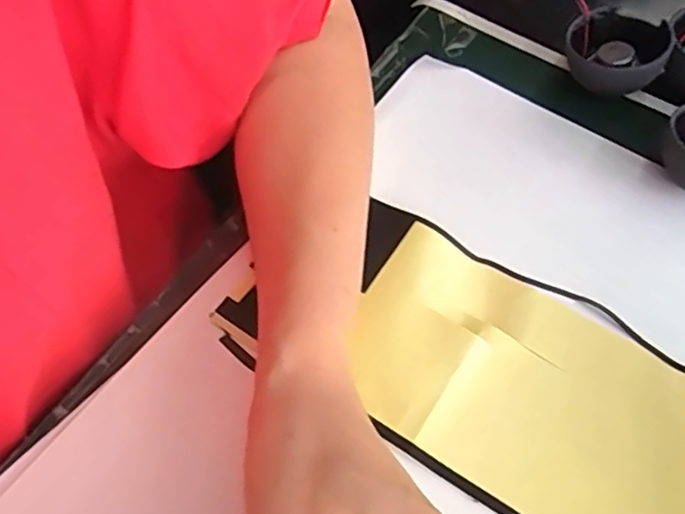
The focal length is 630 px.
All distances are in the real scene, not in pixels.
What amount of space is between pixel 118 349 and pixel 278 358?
111 millimetres

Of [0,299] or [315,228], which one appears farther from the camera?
[315,228]

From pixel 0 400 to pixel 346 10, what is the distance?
25.2cm

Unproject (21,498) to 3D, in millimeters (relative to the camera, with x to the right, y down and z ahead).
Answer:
(-137, 104, 280)

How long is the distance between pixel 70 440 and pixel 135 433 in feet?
0.090

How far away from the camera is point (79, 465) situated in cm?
28.6

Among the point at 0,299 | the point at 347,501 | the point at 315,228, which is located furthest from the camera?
the point at 315,228

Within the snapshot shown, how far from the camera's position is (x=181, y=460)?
28.8cm

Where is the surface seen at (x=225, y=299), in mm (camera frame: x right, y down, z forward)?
(-58, 21, 319)

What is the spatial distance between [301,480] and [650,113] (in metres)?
0.323

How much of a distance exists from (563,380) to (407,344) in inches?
3.03

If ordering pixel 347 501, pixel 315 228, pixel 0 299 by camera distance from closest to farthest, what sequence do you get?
pixel 347 501 → pixel 0 299 → pixel 315 228

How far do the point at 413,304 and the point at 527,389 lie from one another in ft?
0.225

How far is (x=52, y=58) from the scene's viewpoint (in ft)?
0.764

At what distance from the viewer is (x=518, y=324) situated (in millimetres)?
309

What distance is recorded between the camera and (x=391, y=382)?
28.3 centimetres

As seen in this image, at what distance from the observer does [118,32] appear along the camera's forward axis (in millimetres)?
245

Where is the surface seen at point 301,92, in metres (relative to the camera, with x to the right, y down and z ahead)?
(-0.020, -0.082, 0.315)

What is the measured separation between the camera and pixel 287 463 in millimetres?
211

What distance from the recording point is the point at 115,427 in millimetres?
293

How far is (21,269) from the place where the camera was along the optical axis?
246mm
